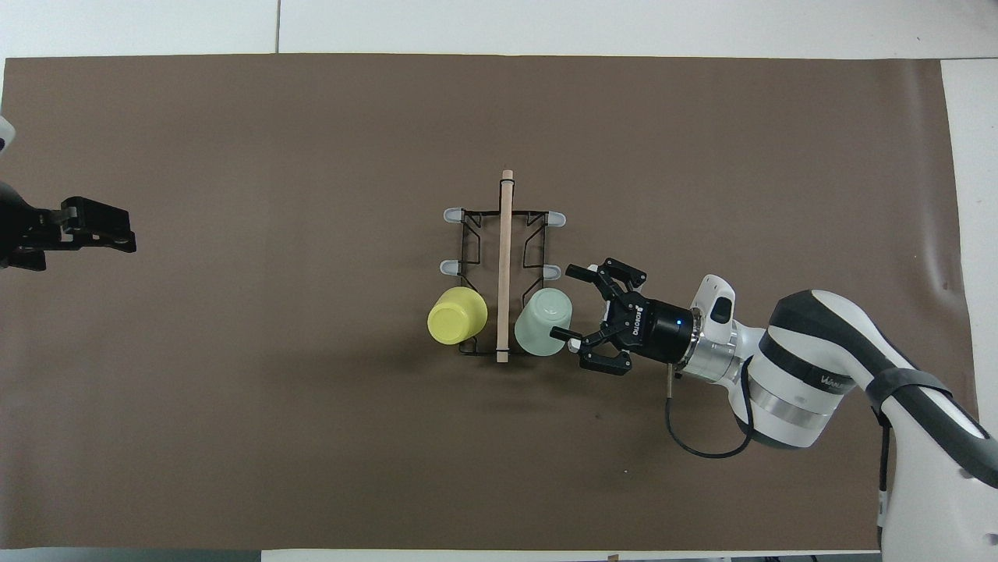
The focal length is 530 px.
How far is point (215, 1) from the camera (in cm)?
91.8
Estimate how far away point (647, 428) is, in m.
0.84
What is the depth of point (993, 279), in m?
0.85
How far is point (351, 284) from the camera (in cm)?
85.7
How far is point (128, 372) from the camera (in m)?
0.84
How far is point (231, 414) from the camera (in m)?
0.83
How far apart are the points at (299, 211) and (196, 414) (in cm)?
35.5
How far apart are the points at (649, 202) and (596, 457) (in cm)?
41.7
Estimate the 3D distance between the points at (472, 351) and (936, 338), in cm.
73.5
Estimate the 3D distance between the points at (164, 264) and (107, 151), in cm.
22.1
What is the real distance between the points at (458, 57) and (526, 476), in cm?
68.9
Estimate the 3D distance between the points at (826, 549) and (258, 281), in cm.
97.1
